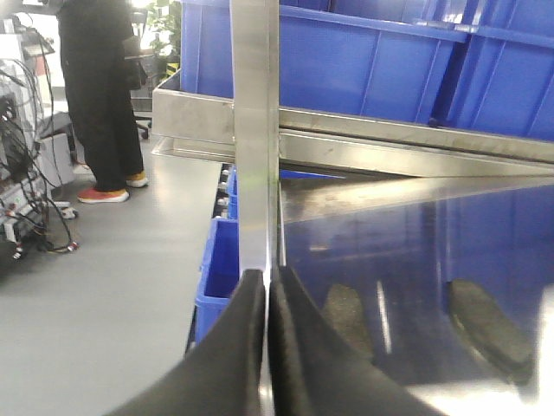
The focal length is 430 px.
<question>Quick one: depth of the surface at (534,302)?
A. 0.566 m B. 0.857 m C. 0.374 m</question>
<answer>C</answer>
<question>Do you think the surface at (446,318) or the surface at (45,259) is closer to the camera?
A. the surface at (446,318) B. the surface at (45,259)</question>
<answer>A</answer>
<question>How far is the surface at (45,259) to the surface at (99,335)?
A. 0.622 m B. 0.404 m C. 0.262 m</question>
<answer>A</answer>
